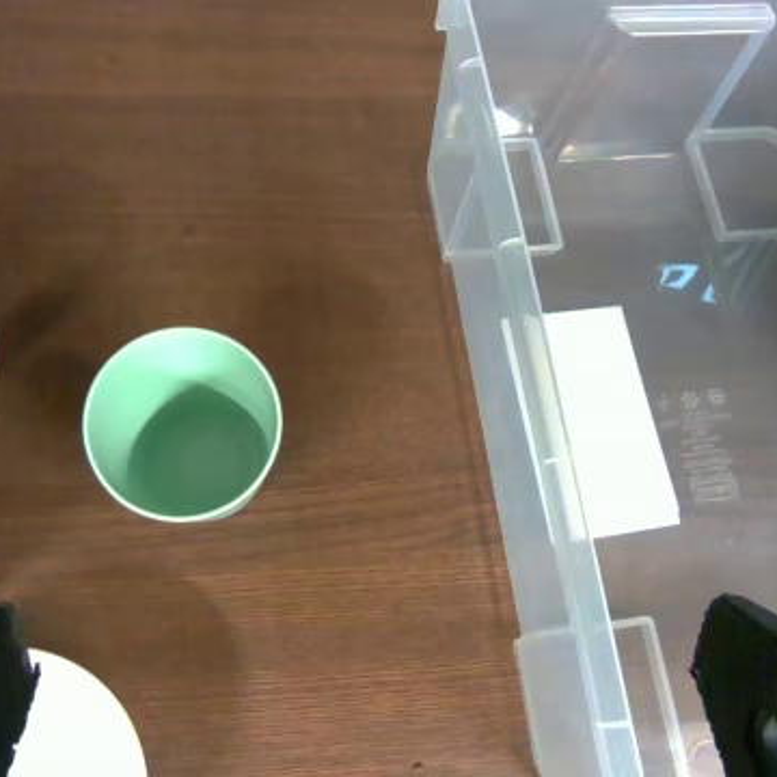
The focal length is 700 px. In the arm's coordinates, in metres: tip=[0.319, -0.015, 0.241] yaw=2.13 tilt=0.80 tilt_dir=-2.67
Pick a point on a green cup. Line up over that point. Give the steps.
Green cup: pixel (184, 409)
Where the gripper would land: (318, 638)
Error right in the image ≈ -0.069 m
Error up in the image ≈ 0.106 m
Image right, in the arm's axes = (cos(yaw), sin(yaw)) = (cos(2.13), sin(2.13)) = (-0.531, 0.848)
Image up, in the arm's axes = (-sin(yaw), cos(yaw)) = (-0.848, -0.531)
Move = error right × image right + error up × image up = -0.069 × (-0.531, 0.848) + 0.106 × (-0.848, -0.531) = (-0.053, -0.115) m
Goal = tip + move = (0.319, -0.015) + (-0.053, -0.115) = (0.266, -0.130) m
Length of the move = √((-0.053)² + (-0.115)²) = 0.127 m
Lined up before the move (within 0.02 m)? 0.127 ≥ 0.02, so no
